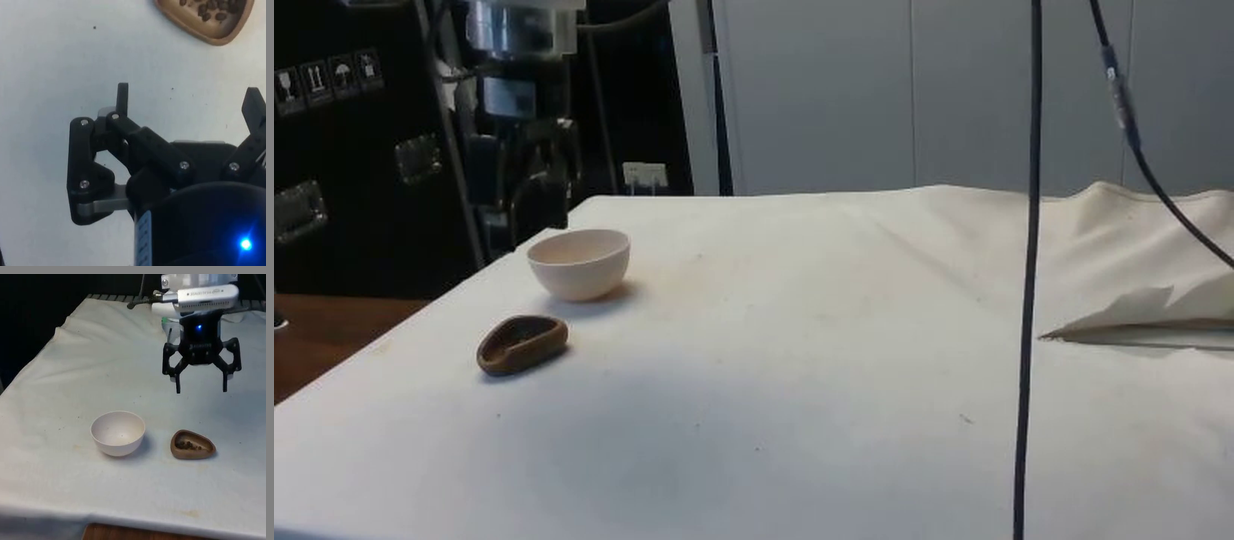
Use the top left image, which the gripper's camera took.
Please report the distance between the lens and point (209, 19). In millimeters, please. 336
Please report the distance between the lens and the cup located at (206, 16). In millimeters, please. 335
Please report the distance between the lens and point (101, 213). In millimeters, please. 147
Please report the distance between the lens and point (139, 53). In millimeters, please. 373
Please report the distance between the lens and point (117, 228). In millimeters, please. 534
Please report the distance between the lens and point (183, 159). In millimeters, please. 137
